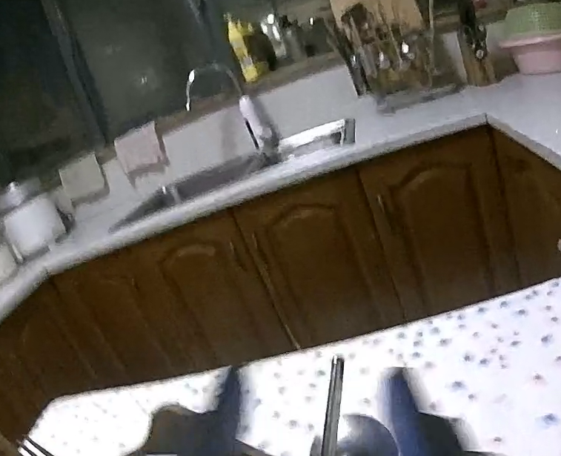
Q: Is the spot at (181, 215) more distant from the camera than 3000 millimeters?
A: nope
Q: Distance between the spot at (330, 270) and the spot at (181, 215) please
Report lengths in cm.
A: About 44 centimeters apart.
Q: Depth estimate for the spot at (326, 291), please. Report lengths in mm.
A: 1273 millimeters or so.
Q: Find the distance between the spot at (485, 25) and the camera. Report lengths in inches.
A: About 52 inches from the camera.
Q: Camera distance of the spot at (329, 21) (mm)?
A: It's 1387 millimeters away.
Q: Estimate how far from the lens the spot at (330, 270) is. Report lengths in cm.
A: Roughly 125 centimeters from the viewpoint.
